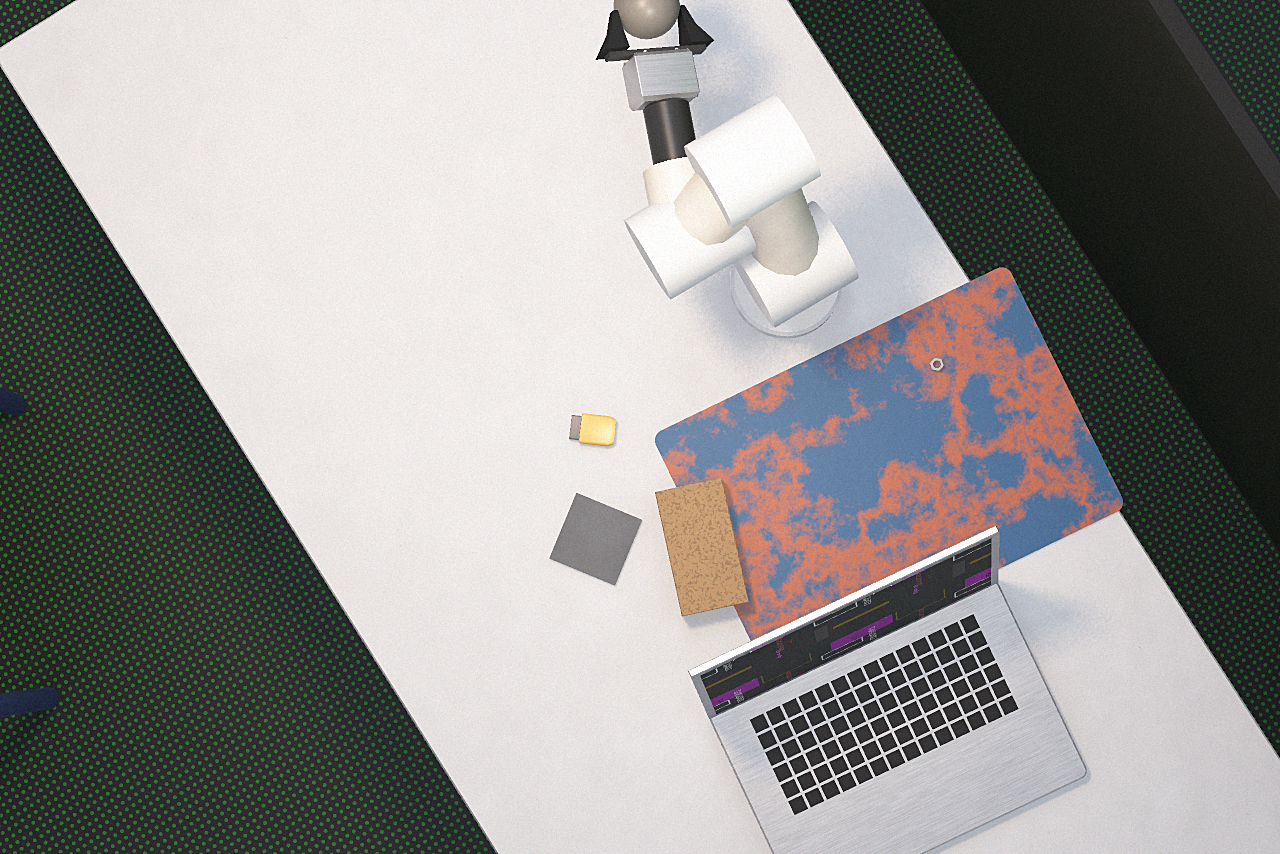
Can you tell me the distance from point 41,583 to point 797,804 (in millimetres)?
1162

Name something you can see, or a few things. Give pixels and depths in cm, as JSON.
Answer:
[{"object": "plug", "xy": [593, 429], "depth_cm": 313.3}, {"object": "box", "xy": [701, 547], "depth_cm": 310.3}]

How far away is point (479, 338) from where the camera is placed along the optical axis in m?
3.151

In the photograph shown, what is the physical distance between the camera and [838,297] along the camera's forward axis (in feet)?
10.236

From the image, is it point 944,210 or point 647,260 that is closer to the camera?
point 647,260

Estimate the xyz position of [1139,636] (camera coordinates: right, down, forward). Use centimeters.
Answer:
(53.3, 22.3, 313.0)

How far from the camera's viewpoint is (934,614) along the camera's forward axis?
3.120m

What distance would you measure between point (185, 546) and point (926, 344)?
111.4cm

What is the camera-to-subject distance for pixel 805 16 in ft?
12.513

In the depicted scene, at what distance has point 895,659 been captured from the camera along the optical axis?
3116 millimetres

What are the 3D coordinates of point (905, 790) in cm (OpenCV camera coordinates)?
(28.1, 38.5, 310.8)

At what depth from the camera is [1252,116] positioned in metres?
3.805

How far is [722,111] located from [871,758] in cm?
71.1

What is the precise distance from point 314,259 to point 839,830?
82.8 centimetres

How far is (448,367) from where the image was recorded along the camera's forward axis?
3.149 metres

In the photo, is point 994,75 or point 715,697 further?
point 994,75

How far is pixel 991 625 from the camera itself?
3.119 m
